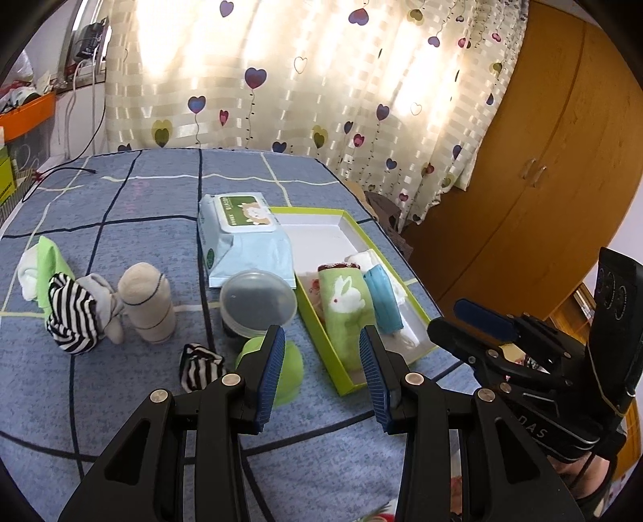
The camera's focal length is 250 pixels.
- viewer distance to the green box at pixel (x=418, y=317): 28 centimeters
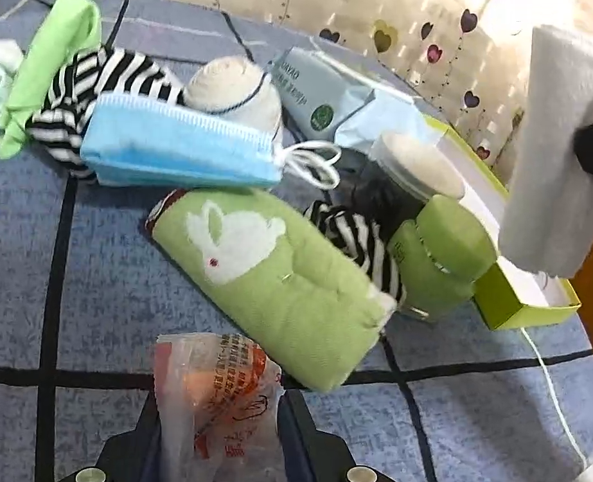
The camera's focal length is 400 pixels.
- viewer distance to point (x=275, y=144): 17 centimeters
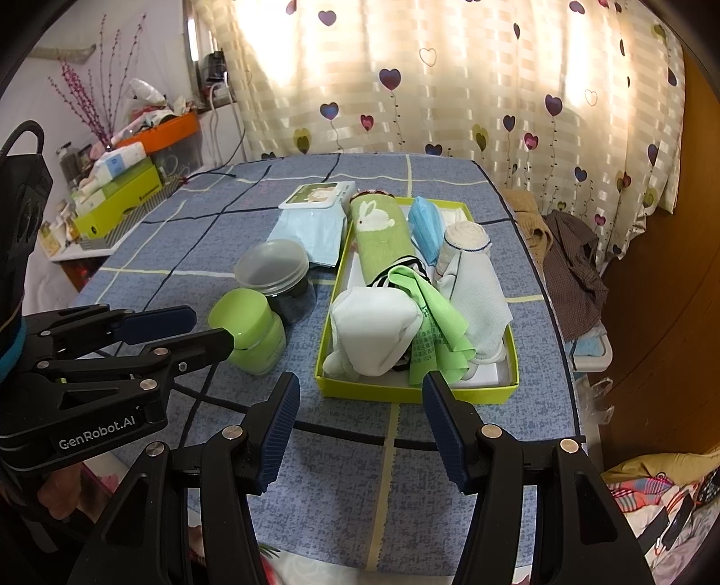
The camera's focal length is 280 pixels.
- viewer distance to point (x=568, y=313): 51 centimeters
